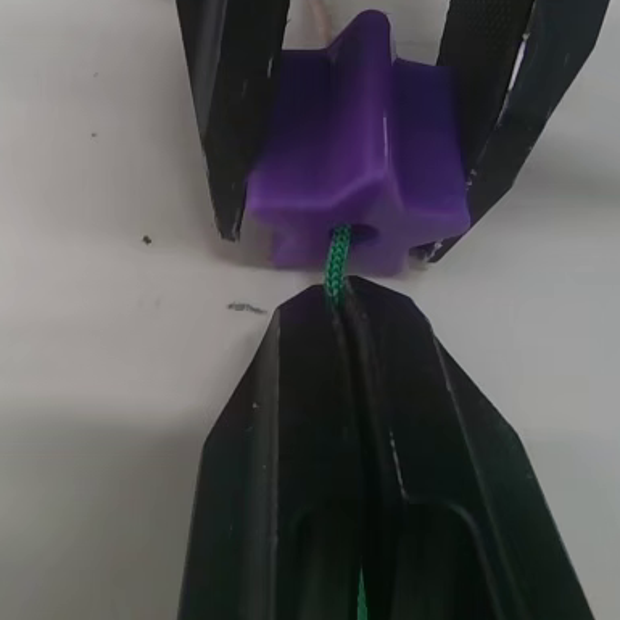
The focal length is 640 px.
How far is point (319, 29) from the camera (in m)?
0.131
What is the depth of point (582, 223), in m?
0.114
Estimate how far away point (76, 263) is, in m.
0.096
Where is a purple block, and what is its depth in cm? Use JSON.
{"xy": [361, 153], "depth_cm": 8.3}
